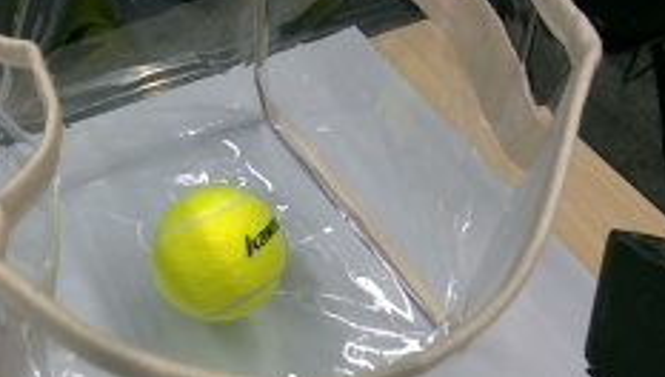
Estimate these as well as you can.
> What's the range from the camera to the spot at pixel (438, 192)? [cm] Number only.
43.0
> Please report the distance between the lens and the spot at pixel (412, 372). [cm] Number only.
13.2
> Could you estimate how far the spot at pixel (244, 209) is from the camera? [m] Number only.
0.297
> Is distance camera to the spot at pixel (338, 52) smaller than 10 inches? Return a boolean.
false
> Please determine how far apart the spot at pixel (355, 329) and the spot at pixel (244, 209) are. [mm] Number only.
109
